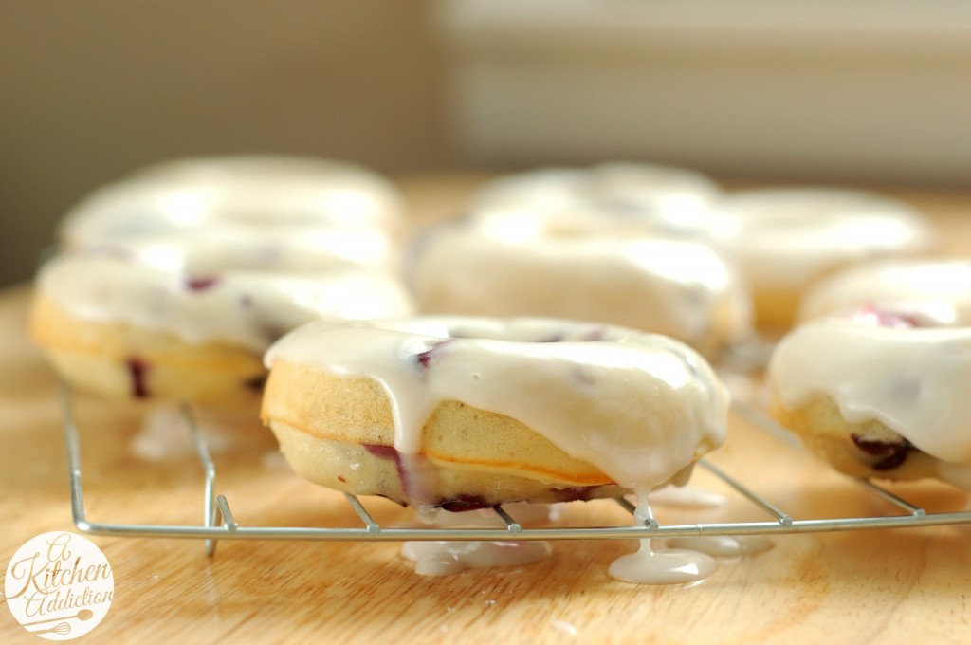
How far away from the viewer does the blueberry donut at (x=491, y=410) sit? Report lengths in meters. 0.306 m, roughly.
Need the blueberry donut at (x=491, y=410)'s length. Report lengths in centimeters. Around 7.9 cm, longest side.
